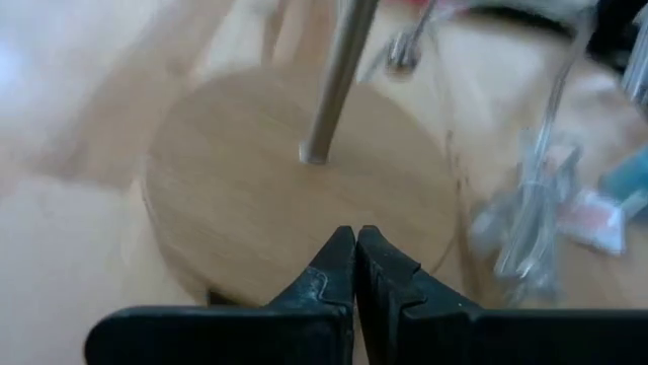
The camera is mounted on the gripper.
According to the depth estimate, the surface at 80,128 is 17.4 centimeters from the camera.
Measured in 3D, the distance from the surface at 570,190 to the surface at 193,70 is 28.3 centimeters.
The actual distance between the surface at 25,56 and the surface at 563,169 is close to 37.5 centimeters.
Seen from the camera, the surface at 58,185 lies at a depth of 15.2 centimeters.
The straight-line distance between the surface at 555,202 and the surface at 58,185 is 29.5 centimeters.
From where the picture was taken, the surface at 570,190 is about 23.9 centimeters away.
